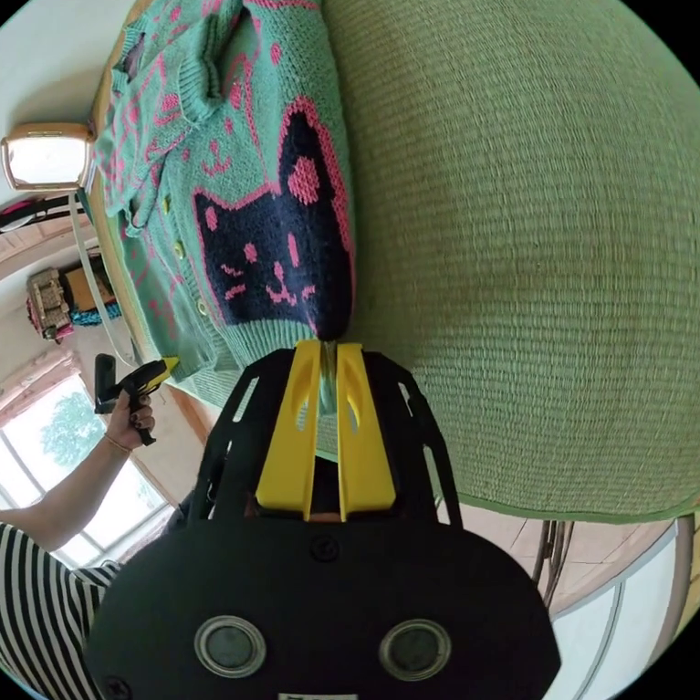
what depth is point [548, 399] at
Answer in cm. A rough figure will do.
11cm
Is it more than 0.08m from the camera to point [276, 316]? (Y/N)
Y
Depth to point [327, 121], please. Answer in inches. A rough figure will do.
4in
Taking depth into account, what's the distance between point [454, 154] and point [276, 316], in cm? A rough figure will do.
16cm
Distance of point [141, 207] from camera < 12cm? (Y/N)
N
